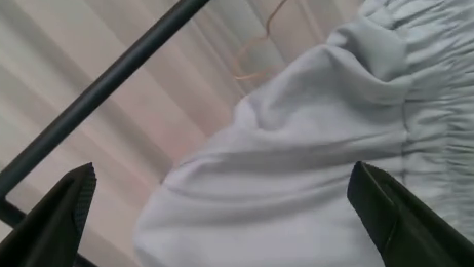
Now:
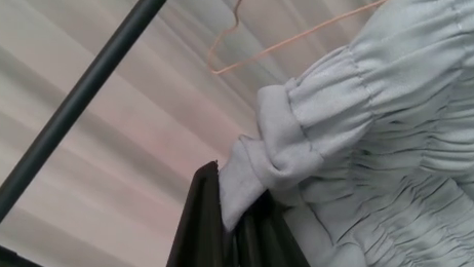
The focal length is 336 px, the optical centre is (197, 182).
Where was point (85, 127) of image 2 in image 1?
[103, 114]
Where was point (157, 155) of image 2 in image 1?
[167, 150]
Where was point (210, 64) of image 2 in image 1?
[232, 70]
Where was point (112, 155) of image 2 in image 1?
[123, 143]
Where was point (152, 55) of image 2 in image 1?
[177, 53]
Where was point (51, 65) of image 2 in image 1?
[80, 47]
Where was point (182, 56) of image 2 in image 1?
[206, 59]
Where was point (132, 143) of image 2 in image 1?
[145, 135]
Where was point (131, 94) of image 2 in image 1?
[152, 88]
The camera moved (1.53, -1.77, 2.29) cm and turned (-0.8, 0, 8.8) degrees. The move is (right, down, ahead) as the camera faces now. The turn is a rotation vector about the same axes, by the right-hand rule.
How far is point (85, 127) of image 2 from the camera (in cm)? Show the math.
Match in image 1: (103, 114)
Lens distortion: small
Corrected for the turn = (103, 114) rotated by (0.8, 0, -8.8) degrees = (93, 124)
Shift in x = 93 - 85 = 8 px, too small to triangulate
Estimated depth ~ 107.7 cm
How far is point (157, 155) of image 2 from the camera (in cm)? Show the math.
Match in image 1: (167, 150)
Lens distortion: small
Corrected for the turn = (167, 150) rotated by (0.8, 0, -8.8) degrees = (162, 150)
Shift in x = 162 - 157 = 5 px, too small to triangulate
Estimated depth ~ 121.3 cm
